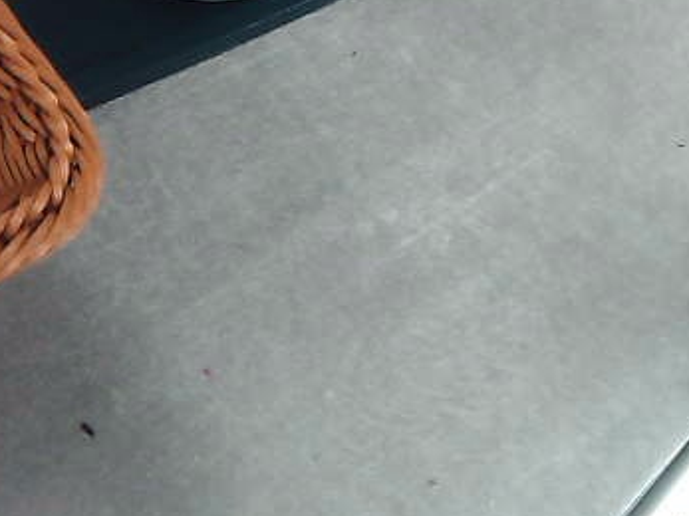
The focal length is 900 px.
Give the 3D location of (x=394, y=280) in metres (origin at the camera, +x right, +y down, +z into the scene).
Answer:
(0.020, 0.009, 0.365)

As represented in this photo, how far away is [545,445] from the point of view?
357mm

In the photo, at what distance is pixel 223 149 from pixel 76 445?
12.7 cm

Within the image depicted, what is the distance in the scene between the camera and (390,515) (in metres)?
0.323

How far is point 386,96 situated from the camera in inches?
15.91

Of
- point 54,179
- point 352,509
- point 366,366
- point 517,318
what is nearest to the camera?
point 54,179

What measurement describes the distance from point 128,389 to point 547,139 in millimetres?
227

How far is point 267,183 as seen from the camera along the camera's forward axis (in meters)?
0.364

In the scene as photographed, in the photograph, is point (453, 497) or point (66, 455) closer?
point (66, 455)

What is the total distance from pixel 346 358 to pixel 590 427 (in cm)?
11.1

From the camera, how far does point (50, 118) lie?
275 mm

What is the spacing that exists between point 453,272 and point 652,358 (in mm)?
103

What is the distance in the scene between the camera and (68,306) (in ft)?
1.043

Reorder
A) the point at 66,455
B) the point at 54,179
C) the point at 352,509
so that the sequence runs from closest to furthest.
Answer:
the point at 54,179 → the point at 66,455 → the point at 352,509

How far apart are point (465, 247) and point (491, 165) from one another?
0.154ft

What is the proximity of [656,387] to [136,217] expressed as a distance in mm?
230

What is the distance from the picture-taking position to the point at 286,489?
1.035ft

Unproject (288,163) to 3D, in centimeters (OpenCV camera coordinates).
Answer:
(-2.2, -3.7, 37.2)

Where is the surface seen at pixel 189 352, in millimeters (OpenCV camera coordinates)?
(-54, 33, 325)

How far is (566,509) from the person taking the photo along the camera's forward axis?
1.141 ft

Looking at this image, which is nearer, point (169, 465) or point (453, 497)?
point (169, 465)

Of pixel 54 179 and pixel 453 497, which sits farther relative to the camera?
pixel 453 497

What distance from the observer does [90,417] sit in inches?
12.01
